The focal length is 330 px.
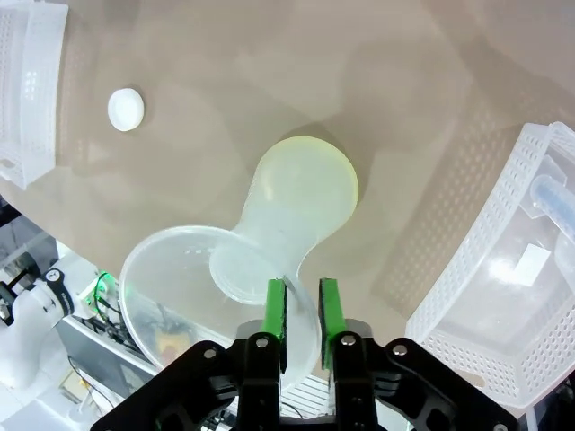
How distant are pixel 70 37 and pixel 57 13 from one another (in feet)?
0.144

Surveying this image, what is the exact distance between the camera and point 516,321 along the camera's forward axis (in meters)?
0.327

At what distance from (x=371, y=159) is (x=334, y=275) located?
0.467ft

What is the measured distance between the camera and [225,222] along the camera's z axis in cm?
38.3

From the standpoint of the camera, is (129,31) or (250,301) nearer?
(250,301)

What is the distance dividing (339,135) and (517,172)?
17.0cm

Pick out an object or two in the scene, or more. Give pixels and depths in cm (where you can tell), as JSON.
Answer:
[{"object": "funnel wall", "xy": [180, 287]}, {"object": "yellow liquid", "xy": [308, 187], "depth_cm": 29.9}]

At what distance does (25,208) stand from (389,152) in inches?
27.25

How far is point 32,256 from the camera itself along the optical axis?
2308 mm

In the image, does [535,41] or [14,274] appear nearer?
[535,41]

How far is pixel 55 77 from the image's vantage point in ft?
1.181

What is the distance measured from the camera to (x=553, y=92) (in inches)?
8.67

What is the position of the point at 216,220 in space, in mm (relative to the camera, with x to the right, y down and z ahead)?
(-87, 1, 385)

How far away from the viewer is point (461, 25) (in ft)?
0.743

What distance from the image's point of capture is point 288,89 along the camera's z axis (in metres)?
0.297

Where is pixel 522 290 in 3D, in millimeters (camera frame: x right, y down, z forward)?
(275, 84, 308)

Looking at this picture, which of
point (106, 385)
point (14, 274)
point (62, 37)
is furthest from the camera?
point (14, 274)

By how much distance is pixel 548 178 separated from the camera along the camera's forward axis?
23.5 centimetres
